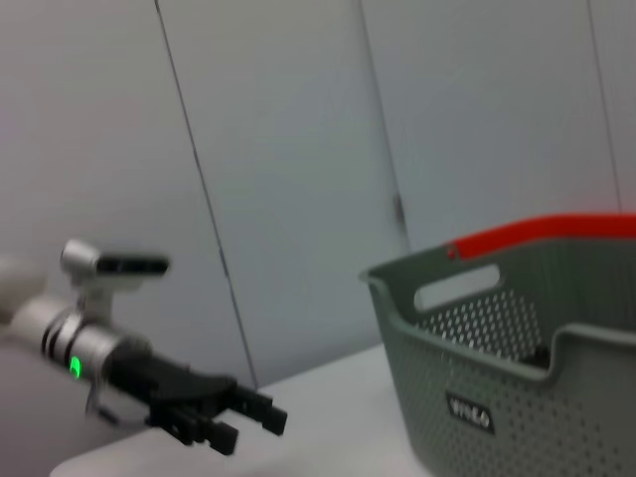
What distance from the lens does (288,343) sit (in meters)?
0.971

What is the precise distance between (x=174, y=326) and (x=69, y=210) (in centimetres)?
22.9

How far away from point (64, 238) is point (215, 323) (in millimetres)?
252

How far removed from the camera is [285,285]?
961 mm

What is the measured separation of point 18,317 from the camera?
59.8 cm

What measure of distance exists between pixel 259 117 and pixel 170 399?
0.522 meters

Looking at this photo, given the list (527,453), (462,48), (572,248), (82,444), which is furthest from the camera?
(82,444)

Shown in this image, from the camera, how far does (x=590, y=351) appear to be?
12.72 inches

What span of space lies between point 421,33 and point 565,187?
0.993ft

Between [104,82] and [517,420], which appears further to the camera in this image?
[104,82]

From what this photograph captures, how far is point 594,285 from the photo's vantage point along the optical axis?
637mm

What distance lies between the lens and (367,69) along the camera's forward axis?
3.123 ft

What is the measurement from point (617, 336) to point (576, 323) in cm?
38.6

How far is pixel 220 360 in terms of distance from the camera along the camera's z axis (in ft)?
3.107

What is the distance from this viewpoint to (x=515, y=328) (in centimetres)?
67.1

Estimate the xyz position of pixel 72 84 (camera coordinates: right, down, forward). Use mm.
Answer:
(-354, -219, 854)

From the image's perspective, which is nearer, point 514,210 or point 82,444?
point 514,210

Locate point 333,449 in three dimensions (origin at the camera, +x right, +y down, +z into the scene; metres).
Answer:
(0.010, 0.226, 0.653)

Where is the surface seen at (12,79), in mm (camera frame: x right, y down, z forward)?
(-428, -222, 834)

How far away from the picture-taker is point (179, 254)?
91.5 cm

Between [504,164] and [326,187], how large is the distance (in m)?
0.306

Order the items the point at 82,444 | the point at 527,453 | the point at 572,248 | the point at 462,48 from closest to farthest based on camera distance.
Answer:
the point at 527,453 → the point at 572,248 → the point at 462,48 → the point at 82,444

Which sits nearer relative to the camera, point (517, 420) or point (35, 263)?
point (517, 420)
